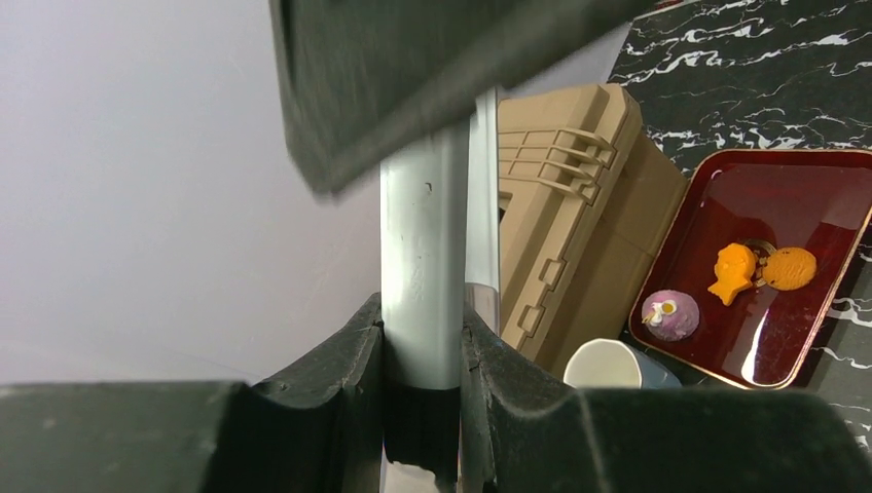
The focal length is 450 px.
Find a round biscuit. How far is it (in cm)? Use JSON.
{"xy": [791, 267], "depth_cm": 41.3}
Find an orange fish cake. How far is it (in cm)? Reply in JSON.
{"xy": [735, 271], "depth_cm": 44.2}
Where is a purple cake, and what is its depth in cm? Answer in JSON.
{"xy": [667, 314], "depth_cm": 46.5}
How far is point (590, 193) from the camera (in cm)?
42.2
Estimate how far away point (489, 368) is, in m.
0.086
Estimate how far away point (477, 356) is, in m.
0.092
